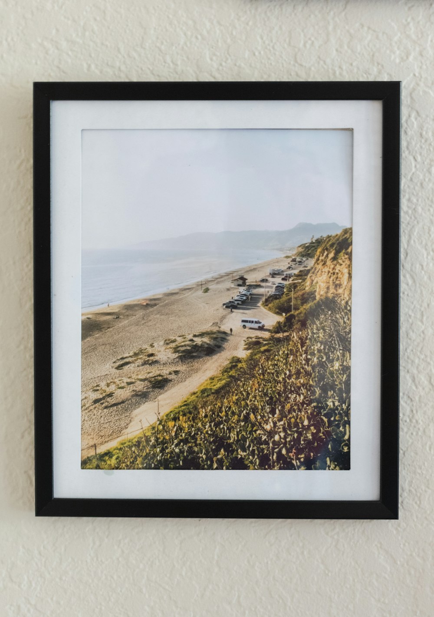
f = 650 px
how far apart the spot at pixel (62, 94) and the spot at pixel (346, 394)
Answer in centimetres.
~30.2 cm.

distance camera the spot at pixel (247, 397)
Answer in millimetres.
~478 mm.

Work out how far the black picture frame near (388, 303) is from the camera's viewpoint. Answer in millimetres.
~475 mm.

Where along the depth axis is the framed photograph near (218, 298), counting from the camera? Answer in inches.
~18.8 in.

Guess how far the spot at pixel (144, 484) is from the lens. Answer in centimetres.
~48.0 cm.

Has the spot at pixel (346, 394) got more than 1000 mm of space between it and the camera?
No.

